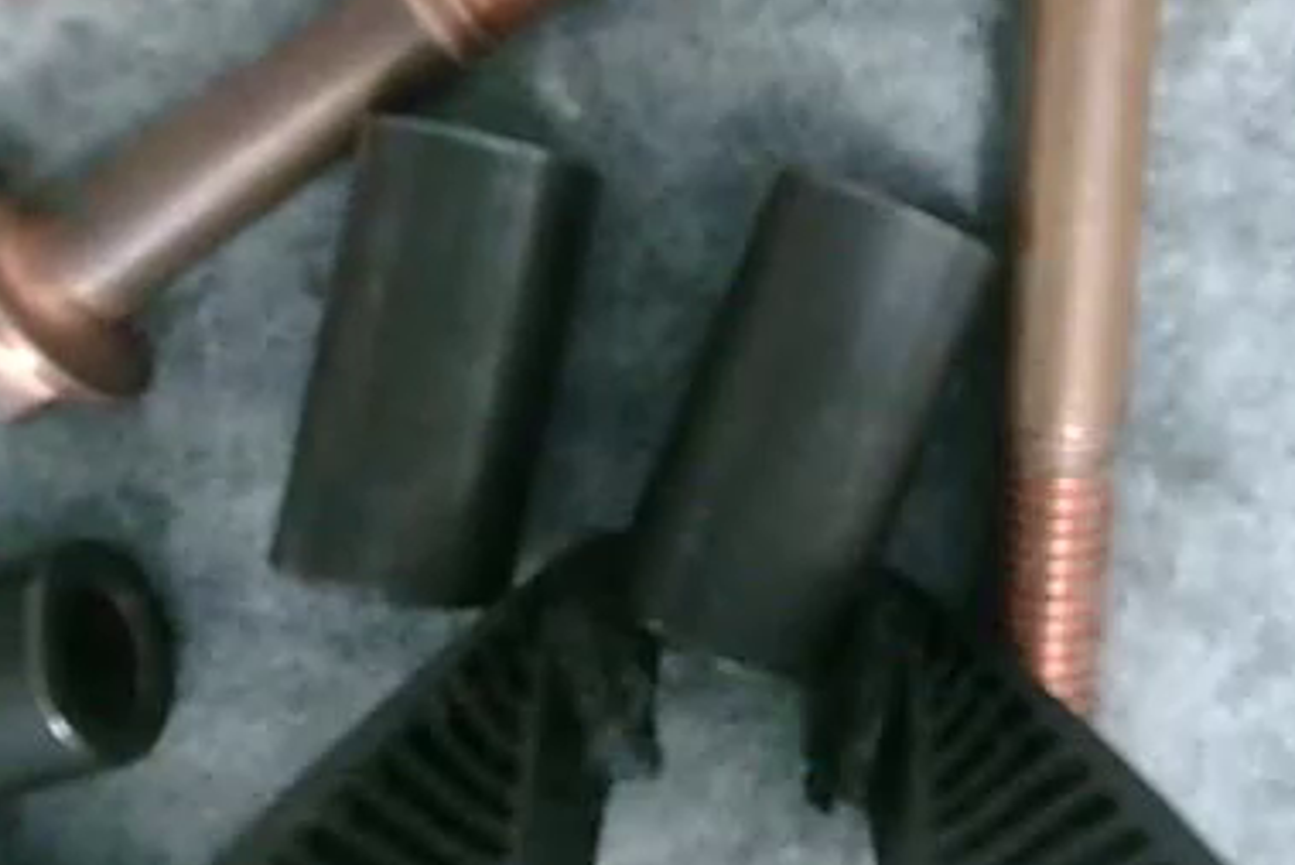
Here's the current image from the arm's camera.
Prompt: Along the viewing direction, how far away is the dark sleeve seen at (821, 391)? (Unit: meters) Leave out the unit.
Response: 0.105

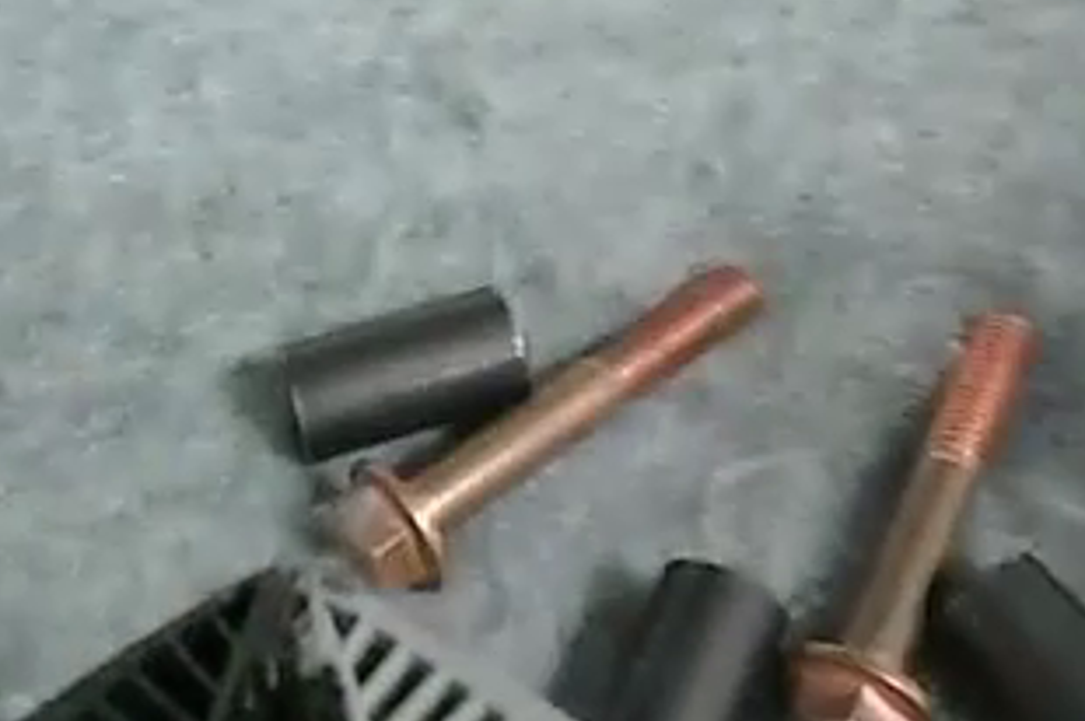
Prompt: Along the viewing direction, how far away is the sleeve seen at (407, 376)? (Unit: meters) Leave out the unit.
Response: 0.216

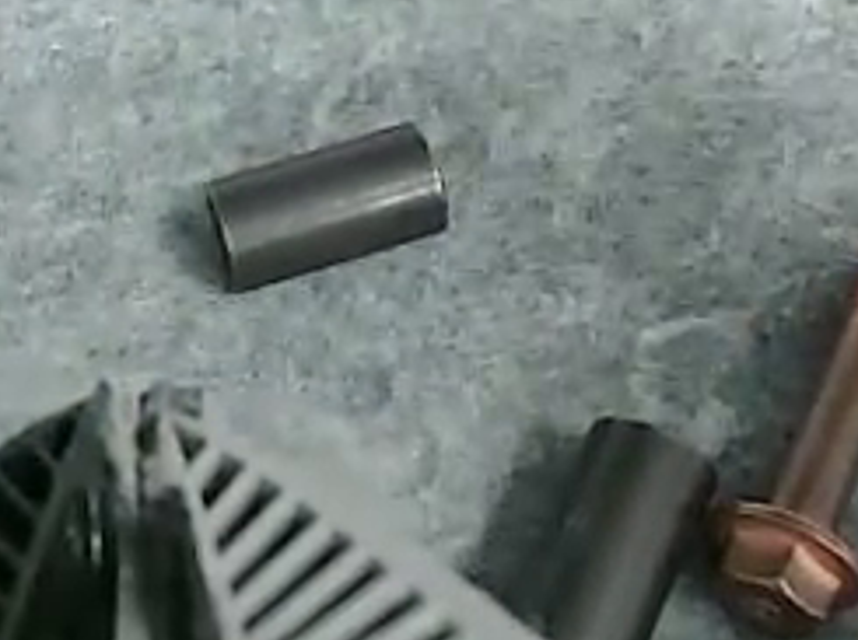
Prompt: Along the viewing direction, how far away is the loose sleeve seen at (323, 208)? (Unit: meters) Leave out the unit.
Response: 0.227

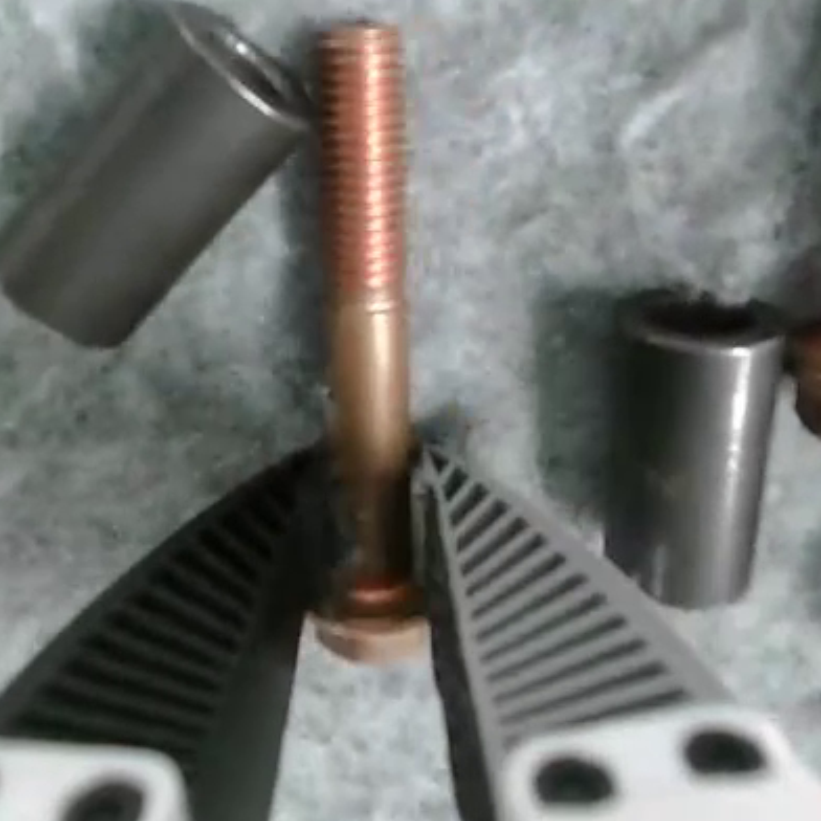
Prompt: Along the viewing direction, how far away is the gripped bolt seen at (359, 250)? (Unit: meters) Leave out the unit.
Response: 0.100

